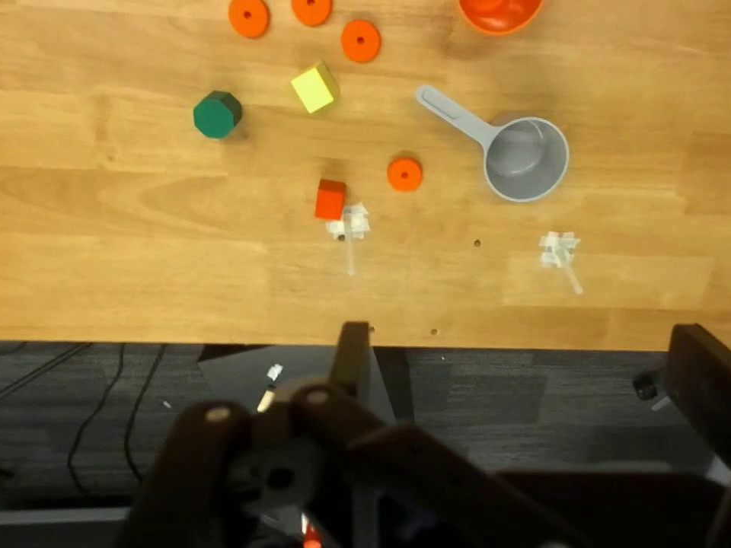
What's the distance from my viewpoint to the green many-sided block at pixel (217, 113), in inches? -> It's roughly 21.5in from the lens.
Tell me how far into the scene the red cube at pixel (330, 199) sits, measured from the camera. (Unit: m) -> Maybe 0.587m.
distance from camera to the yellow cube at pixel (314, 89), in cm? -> 54.2cm or so.
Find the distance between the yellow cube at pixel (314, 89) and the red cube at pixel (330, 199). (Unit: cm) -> My estimate is 11.0cm.
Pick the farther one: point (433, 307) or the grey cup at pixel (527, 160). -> It's point (433, 307).
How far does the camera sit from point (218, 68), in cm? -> Roughly 56.3cm.
